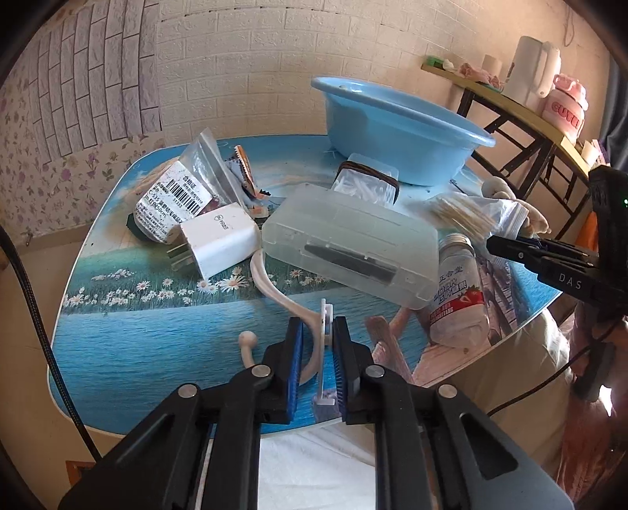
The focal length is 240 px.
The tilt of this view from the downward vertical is 43 degrees.
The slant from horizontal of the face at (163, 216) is 61 degrees.
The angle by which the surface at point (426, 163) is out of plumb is 17 degrees.
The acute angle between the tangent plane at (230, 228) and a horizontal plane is 2 degrees.
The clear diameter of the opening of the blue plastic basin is 0.239 m.
